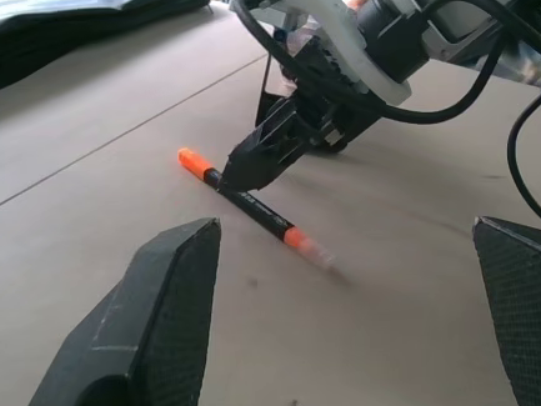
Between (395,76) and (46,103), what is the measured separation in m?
0.275

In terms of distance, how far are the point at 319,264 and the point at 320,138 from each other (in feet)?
0.223

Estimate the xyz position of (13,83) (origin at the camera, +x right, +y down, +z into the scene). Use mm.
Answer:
(-206, -96, 404)

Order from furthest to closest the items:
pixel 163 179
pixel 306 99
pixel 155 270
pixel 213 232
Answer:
pixel 163 179, pixel 306 99, pixel 213 232, pixel 155 270

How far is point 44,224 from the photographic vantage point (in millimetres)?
268

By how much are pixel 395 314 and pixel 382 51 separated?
0.128 metres

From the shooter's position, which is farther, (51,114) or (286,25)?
(51,114)

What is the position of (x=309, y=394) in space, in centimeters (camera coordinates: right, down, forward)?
(1.6, 7.8, 19.8)

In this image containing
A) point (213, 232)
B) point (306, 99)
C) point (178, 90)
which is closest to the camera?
point (213, 232)

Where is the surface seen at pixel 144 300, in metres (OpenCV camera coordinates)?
(-0.017, 0.013, 0.069)

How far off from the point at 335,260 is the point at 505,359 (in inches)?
7.28

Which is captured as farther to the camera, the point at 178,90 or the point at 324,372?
the point at 178,90

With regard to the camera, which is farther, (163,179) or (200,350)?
(163,179)

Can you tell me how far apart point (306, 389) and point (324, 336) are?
3.0 centimetres

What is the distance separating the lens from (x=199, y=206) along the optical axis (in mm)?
297

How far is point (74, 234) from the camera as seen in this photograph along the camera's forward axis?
10.40 inches

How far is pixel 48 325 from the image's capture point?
0.213 metres

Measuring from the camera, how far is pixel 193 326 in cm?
7.9

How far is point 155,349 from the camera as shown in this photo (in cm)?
6.4

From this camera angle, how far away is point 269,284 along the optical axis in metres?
0.250

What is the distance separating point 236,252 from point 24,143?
17.3 cm

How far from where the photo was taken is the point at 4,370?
19.3 cm

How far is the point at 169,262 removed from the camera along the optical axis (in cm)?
7.6
